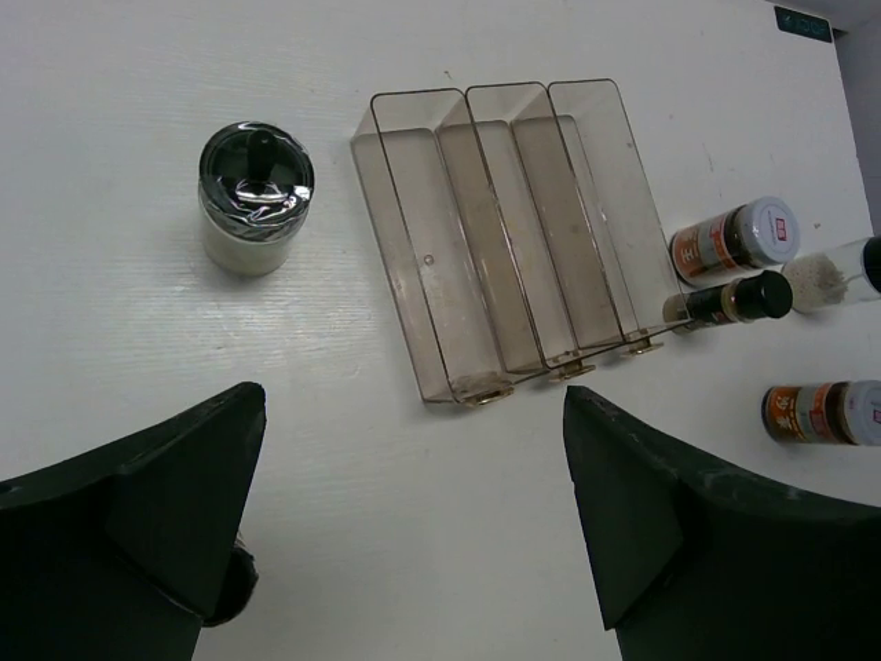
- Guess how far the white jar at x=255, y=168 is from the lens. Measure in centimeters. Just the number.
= 29.1
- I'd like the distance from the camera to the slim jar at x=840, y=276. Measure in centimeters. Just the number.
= 55.4
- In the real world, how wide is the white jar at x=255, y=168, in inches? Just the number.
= 2.3
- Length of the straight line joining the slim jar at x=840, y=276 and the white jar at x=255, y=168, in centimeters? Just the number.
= 58.3
